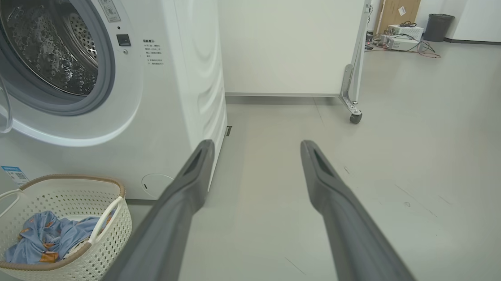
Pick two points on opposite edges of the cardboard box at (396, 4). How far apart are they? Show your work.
Actual span ≈ 45.1 cm
Edges: (380, 1), (417, 10)
Span in the image = √((417 - 380)² + (10 - 1)²) = 38 px
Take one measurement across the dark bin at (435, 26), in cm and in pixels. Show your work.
Actual span ≈ 21.9 cm
Edges: (427, 24), (447, 30)
Span in the image = √((447 - 427)² + (30 - 24)²) = 21 px
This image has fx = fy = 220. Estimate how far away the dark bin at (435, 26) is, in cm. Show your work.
Distance from the camera = focal length · actual span / span in the image = 220 · 21.9 / 21 = 229.4 cm
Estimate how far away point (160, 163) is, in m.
0.557
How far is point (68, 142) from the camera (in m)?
0.543
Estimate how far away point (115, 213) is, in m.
0.488
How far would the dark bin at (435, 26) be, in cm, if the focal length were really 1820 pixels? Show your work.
Distance from the camera = focal length · actual span / span in the image = 1820 · 21.9 / 21 = 1898.0 cm
